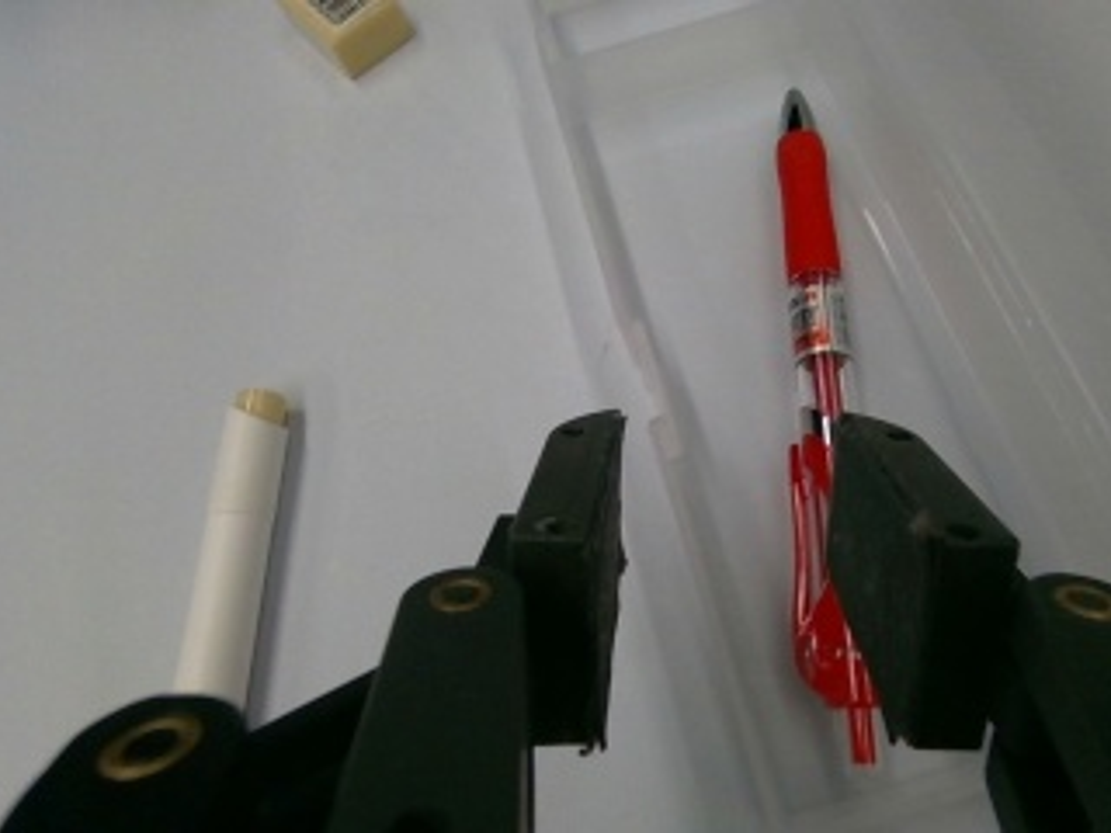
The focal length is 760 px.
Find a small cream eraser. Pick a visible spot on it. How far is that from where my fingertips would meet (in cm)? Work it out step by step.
Where the fingertips would meet: pixel (711, 460), depth ≈ 11.2 cm
Small cream eraser: pixel (362, 43), depth ≈ 20.3 cm
Ahead = object depth − fingertip depth = 20.3 − 11.2 = 9.1 cm
Right of the fingertips ≈ -8.7 cm
Down from the fingertips ≈ -10.7 cm
Total distance = √(ahead² + right² + down²) = √(9.1² + (-8.7)² + (-10.7)²) = 16.5 cm
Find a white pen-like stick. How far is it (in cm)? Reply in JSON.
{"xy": [216, 661], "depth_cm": 14.2}
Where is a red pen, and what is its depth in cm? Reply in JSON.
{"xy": [828, 661], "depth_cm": 13.0}
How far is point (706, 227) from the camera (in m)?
0.18
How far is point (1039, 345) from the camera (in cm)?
15.6
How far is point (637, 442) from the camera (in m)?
0.16
